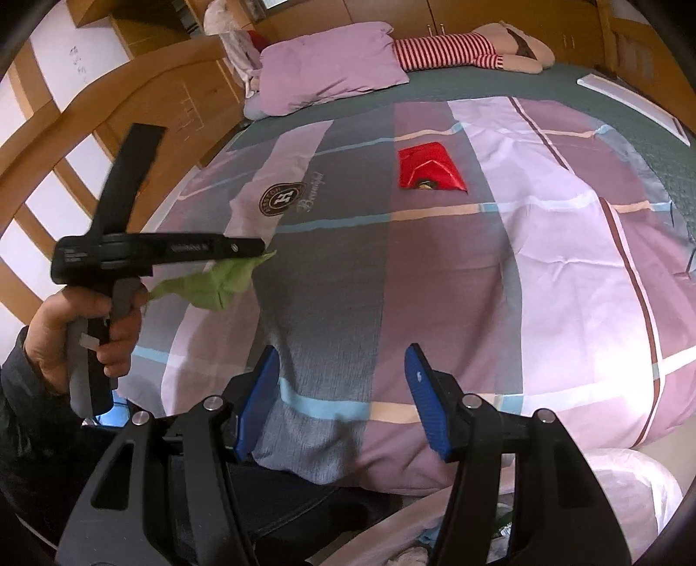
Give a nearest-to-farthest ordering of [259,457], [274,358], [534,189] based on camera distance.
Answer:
[274,358] < [259,457] < [534,189]

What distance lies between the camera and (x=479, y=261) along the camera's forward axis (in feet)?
0.729

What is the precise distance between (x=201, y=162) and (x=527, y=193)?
864 mm

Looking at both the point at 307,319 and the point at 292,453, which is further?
the point at 307,319

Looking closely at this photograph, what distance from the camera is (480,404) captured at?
2.87 inches

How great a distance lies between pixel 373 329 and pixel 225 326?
0.166 metres

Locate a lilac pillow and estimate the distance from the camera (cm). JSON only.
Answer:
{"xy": [330, 65], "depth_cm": 66.3}

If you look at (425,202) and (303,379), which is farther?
(425,202)

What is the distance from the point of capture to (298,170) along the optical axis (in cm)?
44.1

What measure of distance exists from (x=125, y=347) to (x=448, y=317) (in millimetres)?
250

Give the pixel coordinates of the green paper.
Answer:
(213, 284)

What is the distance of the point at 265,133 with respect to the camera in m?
0.694

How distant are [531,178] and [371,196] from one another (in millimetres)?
212

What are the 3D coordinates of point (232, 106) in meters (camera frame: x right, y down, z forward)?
(-0.445, -0.697, 0.821)

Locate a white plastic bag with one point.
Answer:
(626, 487)

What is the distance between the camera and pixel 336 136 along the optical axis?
19.33 inches

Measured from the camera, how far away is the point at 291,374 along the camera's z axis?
0.211m

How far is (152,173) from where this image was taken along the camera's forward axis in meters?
0.539

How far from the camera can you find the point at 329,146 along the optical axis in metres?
0.468

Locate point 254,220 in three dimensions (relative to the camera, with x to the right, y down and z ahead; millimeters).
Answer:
(-137, -93, 382)

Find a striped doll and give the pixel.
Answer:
(470, 45)
